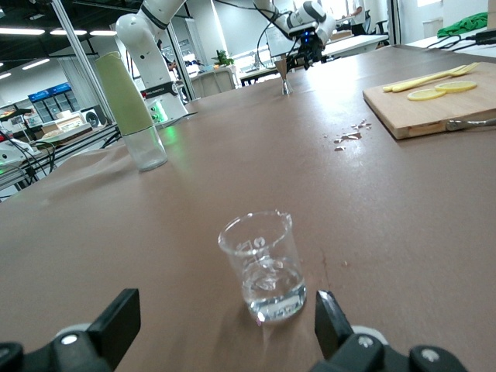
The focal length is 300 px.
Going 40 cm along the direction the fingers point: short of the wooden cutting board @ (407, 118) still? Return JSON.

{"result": false}

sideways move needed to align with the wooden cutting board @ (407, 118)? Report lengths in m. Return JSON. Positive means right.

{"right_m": 0.241}

